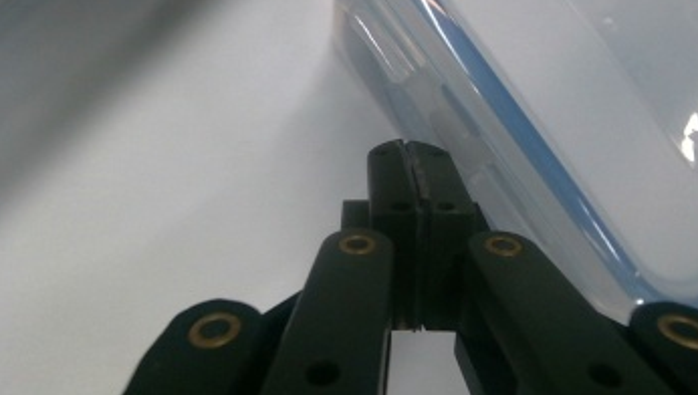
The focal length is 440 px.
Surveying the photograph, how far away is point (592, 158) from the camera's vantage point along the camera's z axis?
15.3 centimetres

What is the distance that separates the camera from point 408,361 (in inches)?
5.33

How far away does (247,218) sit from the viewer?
0.454 feet

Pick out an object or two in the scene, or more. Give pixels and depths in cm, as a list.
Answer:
- container (571,69): 15.8 cm

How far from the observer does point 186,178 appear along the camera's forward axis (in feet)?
0.455

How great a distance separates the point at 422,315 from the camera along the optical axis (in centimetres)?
8.8

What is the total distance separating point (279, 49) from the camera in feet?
0.487

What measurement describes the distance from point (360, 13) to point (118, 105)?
83 mm

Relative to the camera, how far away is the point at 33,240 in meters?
0.132

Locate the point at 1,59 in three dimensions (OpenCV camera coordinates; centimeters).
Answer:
(-10.6, -4.2, 13.9)

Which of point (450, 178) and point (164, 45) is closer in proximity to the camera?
point (450, 178)

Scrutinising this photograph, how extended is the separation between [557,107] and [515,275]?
108mm

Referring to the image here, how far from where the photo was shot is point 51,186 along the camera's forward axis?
5.30 inches

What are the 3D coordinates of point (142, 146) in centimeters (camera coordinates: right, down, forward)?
(-6.4, -1.6, 13.9)

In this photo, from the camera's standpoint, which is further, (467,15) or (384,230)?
(467,15)

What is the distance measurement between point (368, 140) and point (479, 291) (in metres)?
0.082

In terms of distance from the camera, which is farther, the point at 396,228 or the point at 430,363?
the point at 430,363

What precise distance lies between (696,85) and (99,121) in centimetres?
21.5
